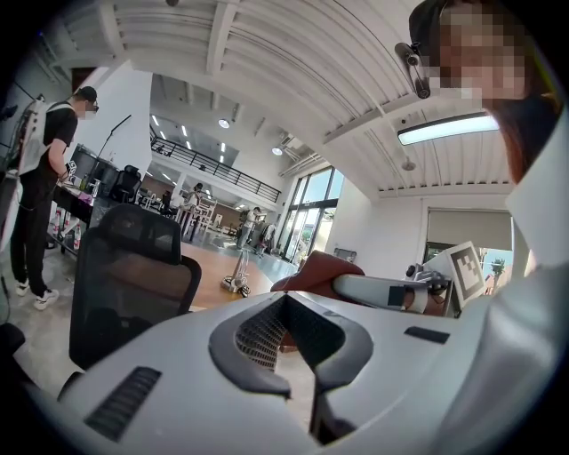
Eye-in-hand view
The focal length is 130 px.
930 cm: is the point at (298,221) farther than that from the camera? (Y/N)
N

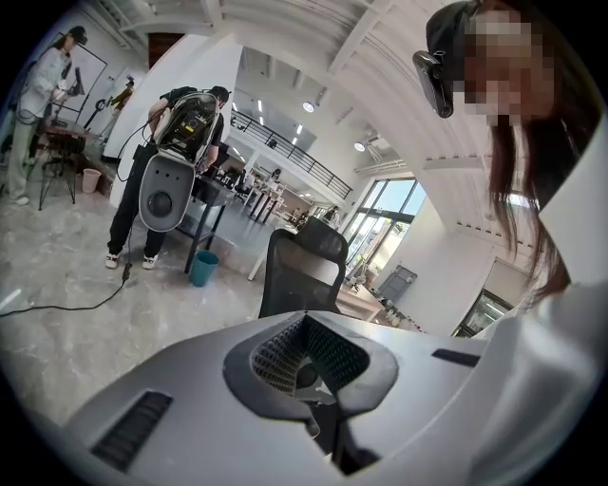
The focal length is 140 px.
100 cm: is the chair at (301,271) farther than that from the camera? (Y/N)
N

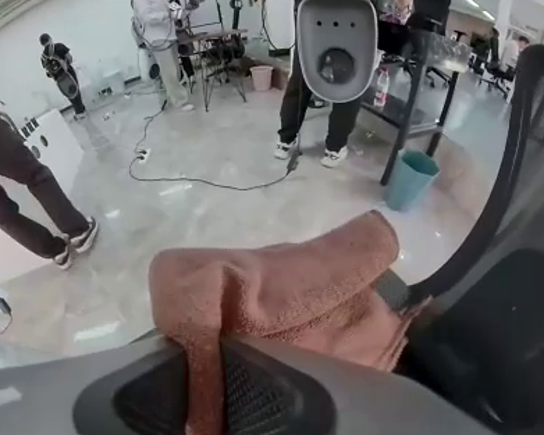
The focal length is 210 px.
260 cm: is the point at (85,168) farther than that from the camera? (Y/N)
N

